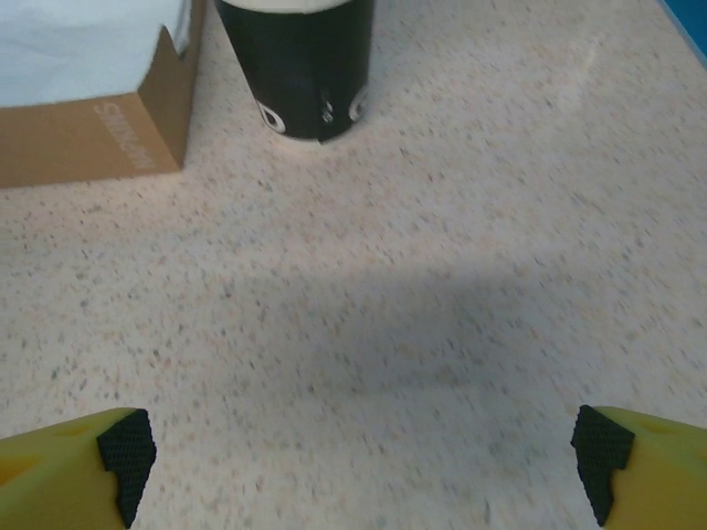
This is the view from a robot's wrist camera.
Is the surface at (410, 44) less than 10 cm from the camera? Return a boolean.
False
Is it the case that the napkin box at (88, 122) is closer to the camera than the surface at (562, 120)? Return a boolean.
True
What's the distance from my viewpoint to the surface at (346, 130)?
25.7 cm.
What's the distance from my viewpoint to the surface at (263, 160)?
26.3 cm.
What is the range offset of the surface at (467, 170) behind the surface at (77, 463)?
18.2 cm.
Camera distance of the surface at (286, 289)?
22.0 cm.
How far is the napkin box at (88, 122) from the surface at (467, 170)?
20.8 cm.
